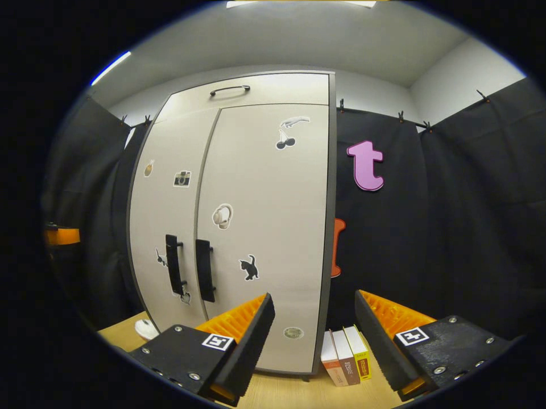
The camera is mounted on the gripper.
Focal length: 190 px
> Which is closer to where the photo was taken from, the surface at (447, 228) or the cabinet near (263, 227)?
cabinet near (263, 227)
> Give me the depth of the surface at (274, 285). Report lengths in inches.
11.9
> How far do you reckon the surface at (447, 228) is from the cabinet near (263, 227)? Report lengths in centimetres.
81.0
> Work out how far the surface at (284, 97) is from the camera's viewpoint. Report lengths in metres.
0.350
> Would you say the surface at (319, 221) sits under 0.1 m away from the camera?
No.
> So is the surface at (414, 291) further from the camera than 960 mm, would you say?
No.
